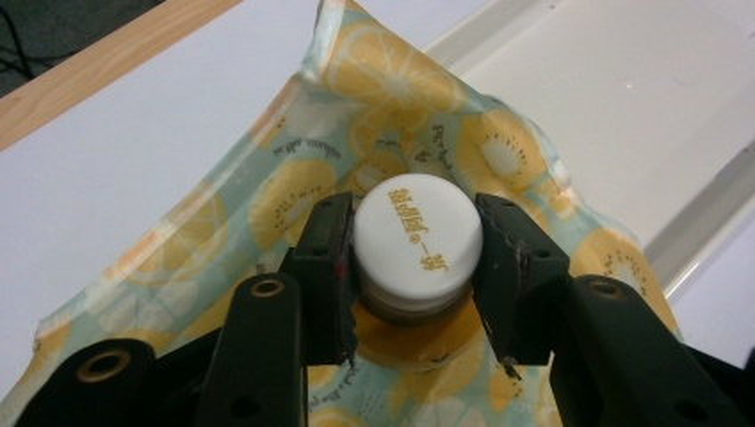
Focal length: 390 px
**Judging by the image, how wide do you think the small bottle @ x=417, y=226 is? Use millimetres.**
27 millimetres

**Please report the distance between the lens and the small bottle @ x=417, y=226. Use millimetres.**
95 millimetres

